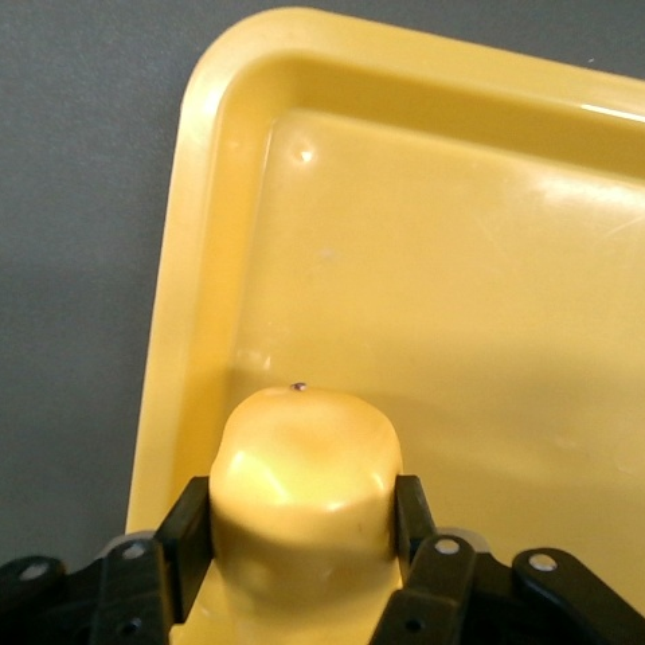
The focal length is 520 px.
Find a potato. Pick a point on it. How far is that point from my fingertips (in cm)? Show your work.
Where the fingertips would meet: pixel (306, 525), depth ≈ 16.4 cm
Potato: pixel (305, 491), depth ≈ 13.3 cm
Forward = object depth - fingertip depth = 13.3 - 16.4 = -3.1 cm
Right of the fingertips ≈ 0.2 cm
Down from the fingertips ≈ -2.1 cm
Distance = √(forward² + right² + down²) = √((-3.1)² + 0.2² + (-2.1)²) = 3.7 cm
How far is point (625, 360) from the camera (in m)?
0.199
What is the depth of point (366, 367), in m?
0.200
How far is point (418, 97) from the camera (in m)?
0.170
